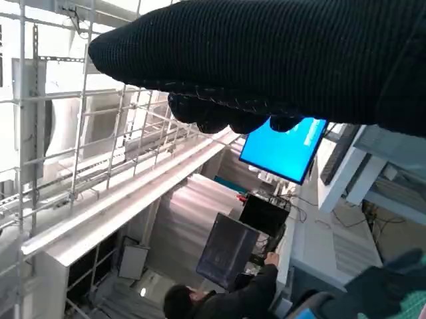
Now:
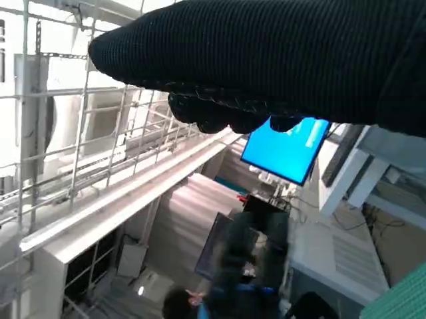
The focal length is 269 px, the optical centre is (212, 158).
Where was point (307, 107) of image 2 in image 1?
on the gripper
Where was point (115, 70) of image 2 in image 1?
on the gripper
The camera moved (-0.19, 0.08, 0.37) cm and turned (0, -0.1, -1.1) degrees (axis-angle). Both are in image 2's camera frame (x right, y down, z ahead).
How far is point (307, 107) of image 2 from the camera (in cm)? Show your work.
Same point in image 1: it moves with the camera, so can't triangulate
Depth ~ 5.8 cm
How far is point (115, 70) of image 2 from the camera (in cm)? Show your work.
Same point in image 1: it moves with the camera, so can't triangulate
Depth ~ 7.5 cm
